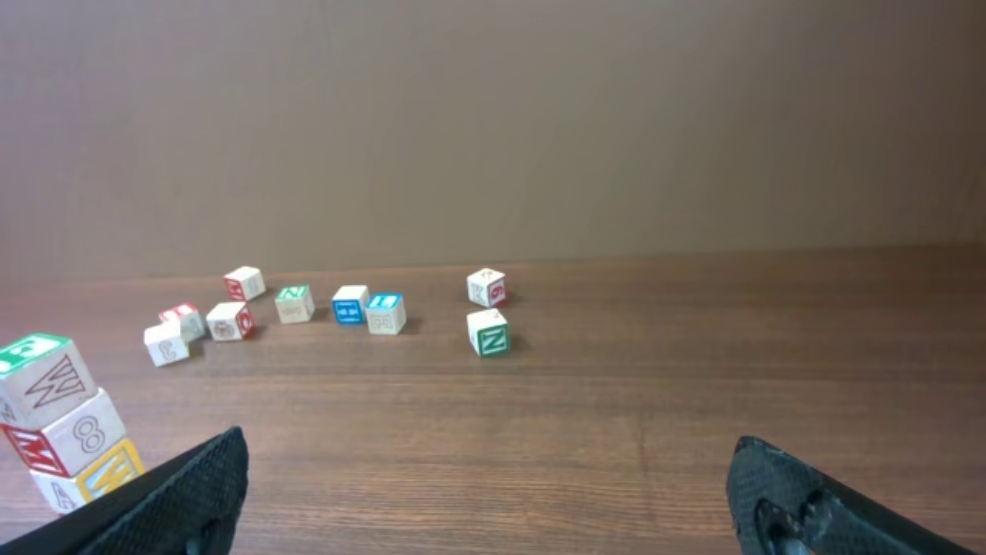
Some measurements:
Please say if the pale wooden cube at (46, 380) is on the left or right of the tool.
Left
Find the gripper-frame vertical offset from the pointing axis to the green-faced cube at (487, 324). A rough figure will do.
Down by 6 inches
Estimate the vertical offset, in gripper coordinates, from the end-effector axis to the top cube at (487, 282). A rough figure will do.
Down by 6 inches
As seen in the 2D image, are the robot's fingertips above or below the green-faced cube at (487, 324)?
Below
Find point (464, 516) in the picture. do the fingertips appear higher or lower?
Higher
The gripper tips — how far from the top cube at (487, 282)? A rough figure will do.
17 inches
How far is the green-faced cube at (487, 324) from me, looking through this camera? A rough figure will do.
18 inches
